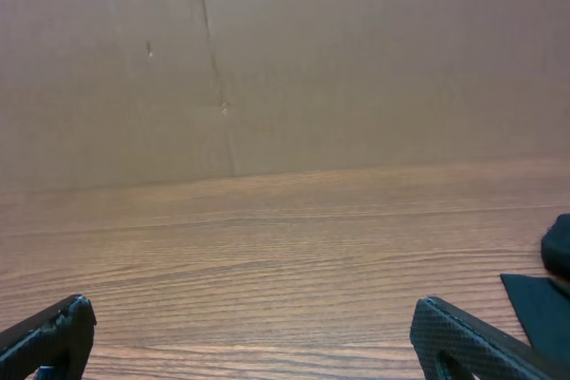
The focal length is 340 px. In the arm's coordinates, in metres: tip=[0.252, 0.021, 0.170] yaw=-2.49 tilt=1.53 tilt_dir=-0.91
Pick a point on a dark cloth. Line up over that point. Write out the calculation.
Dark cloth: pixel (554, 306)
Where the gripper would land: below the picture
Error right in the picture ≈ 0.242 m
Error up in the picture ≈ 0.151 m
Picture right, in the arm's axes = (cos(yaw), sin(yaw)) = (cos(-2.49), sin(-2.49)) = (-0.795, -0.606)
Picture up, in the arm's axes = (-sin(yaw), cos(yaw)) = (0.606, -0.795)
Move = error right · picture right + error up · picture up = 0.242 · (-0.795, -0.606) + 0.151 · (0.606, -0.795) = (-0.101, -0.267) m
Goal = tip + move = (0.252, 0.021) + (-0.101, -0.267) = (0.151, -0.246) m
Length of the move = √((-0.101)² + (-0.267)²) = 0.285 m
Lined up before moving (within 0.02 m)? 0.285 ≥ 0.02, so no
